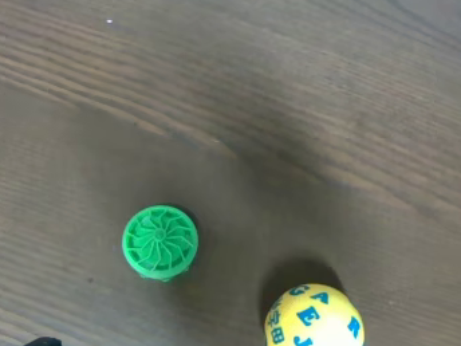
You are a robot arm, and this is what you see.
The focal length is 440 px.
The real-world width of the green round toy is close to 5.1 centimeters.
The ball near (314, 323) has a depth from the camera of 26.5 centimeters.
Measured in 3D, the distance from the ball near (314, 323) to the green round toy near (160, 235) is 12.2 centimeters.
